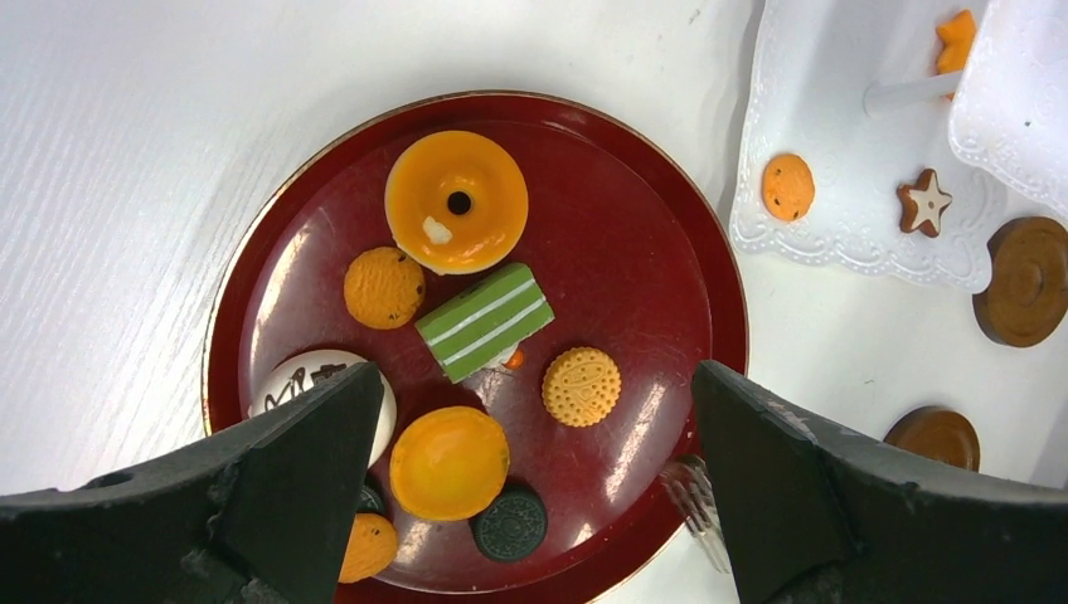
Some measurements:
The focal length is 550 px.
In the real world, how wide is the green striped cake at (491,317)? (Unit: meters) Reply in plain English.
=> The real-world width of the green striped cake at (491,317) is close to 0.037 m.
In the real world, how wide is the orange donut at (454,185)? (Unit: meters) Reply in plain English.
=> The real-world width of the orange donut at (454,185) is close to 0.068 m.
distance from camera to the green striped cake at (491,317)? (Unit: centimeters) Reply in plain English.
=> The estimated depth of the green striped cake at (491,317) from the camera is 27.9 cm.
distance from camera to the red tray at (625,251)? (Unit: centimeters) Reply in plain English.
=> In camera coordinates, the red tray at (625,251) has a depth of 33.0 cm.
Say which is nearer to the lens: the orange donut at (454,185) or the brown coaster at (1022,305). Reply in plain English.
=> Out of the orange donut at (454,185) and the brown coaster at (1022,305), closest to the camera is the orange donut.
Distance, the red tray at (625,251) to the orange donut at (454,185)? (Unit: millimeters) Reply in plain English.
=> A straight line from the red tray at (625,251) to the orange donut at (454,185) would be 118 mm long.
